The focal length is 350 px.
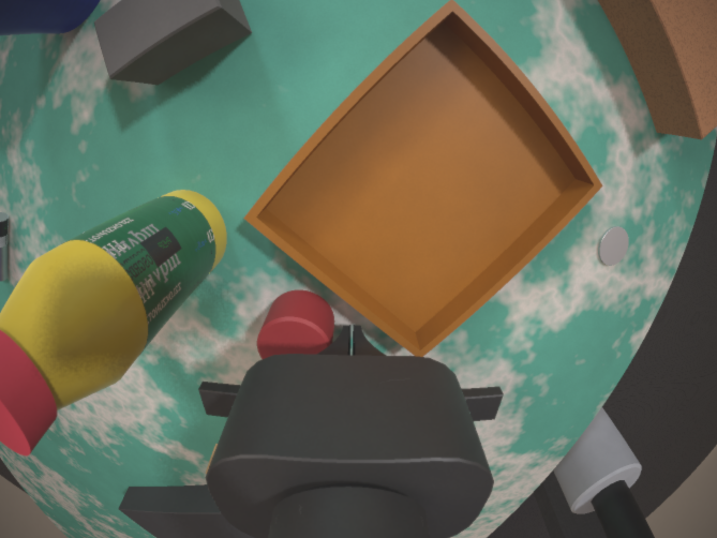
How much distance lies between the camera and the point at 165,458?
0.767 feet

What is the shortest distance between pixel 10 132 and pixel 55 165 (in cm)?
5.6

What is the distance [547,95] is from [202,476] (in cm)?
36.0

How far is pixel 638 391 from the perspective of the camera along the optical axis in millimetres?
1485

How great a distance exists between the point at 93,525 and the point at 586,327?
72.2 cm

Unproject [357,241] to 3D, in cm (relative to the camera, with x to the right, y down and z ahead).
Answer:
(0.0, -1.2, 15.8)

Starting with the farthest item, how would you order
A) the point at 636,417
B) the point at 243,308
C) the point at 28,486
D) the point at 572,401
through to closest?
the point at 636,417 → the point at 28,486 → the point at 572,401 → the point at 243,308

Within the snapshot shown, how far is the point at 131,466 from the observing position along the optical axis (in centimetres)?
24.5

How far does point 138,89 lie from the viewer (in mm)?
130

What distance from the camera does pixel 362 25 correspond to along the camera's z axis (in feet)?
0.404

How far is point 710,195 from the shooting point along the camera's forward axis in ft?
3.388

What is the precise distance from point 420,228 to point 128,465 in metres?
0.337

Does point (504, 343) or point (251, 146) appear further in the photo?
point (504, 343)

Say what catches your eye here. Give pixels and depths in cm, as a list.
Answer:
- block [168,29]: 8.9 cm
- tray [429,183]: 14.8 cm
- coin [613,245]: 16.0 cm
- bottle [90,312]: 6.9 cm
- cylinder [296,325]: 14.6 cm

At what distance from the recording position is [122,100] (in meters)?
0.131

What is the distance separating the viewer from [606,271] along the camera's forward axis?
0.168 m

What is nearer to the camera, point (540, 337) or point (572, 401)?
point (540, 337)

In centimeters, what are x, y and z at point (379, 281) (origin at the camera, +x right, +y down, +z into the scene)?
(1.0, 0.6, 16.6)
